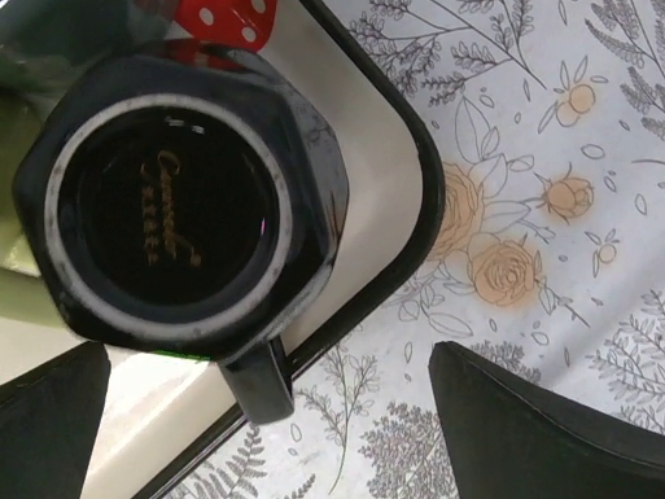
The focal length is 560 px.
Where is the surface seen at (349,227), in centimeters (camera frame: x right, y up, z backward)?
(0.6, 0.8, -21.7)

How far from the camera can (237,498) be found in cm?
23.7

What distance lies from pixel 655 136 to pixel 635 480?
20.5cm

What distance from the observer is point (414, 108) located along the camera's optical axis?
0.221 m

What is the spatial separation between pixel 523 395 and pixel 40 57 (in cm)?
14.4

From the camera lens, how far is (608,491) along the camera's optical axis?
73 millimetres

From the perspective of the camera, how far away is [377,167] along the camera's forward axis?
21.4 centimetres

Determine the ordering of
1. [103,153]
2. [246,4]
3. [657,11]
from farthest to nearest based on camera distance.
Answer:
[657,11], [246,4], [103,153]

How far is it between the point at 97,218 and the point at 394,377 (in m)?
0.164

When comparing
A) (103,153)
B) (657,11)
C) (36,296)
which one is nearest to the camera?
(103,153)

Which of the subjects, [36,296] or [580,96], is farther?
[580,96]

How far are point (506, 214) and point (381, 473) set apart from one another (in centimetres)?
12.3

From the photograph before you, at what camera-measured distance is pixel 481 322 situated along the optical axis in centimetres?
23.9

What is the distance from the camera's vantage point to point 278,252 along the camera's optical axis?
0.105 metres

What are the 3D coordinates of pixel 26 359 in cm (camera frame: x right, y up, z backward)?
(-12.4, -4.5, -21.3)

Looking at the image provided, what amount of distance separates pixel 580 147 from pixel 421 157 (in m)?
0.070

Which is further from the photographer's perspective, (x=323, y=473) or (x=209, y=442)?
(x=323, y=473)

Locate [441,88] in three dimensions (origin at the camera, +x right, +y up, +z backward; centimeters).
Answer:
(4.1, 6.1, -22.2)

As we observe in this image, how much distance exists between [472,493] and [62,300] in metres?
0.094

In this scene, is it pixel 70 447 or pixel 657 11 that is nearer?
pixel 70 447

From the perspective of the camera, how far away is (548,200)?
23.4 centimetres

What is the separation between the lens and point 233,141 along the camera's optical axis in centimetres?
10.2

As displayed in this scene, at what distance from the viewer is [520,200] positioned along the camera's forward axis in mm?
233
